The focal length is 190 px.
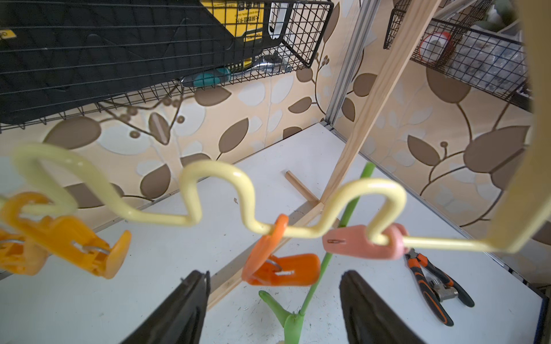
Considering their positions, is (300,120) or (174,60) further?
(300,120)

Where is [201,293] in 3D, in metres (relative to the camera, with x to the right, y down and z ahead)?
(-0.034, 0.052, 0.087)

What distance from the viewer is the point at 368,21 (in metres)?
0.552

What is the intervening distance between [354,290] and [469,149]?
0.642 meters

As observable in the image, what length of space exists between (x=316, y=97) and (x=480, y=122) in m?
0.429

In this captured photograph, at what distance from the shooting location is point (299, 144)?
2.178ft

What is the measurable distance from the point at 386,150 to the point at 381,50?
30.0cm

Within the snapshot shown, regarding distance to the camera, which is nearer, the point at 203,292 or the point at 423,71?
the point at 203,292

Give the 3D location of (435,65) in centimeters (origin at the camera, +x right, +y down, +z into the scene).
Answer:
(31.9, -19.7, 38.0)

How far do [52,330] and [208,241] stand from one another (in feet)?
0.892

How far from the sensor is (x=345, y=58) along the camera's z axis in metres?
0.633

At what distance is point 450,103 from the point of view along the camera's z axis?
19.55 inches

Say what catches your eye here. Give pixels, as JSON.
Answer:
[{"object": "orange peg", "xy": [286, 270]}, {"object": "cream-yellow clothes hanger", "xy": [217, 171]}, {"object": "pink peg", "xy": [358, 242]}]

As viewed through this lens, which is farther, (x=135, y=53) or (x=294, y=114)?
(x=294, y=114)

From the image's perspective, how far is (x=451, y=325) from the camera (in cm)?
36.8

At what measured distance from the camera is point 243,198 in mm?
73

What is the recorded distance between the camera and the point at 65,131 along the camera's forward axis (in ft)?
1.005

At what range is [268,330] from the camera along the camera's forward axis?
0.349 metres
